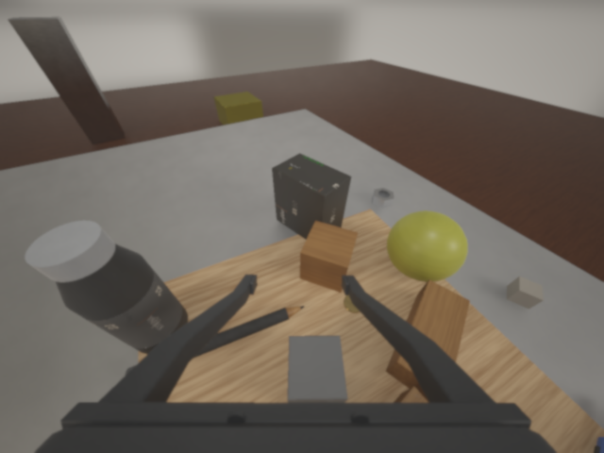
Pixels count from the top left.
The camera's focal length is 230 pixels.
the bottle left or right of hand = left
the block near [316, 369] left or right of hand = right
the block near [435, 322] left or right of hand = right
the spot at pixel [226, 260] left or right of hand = left
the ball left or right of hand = right
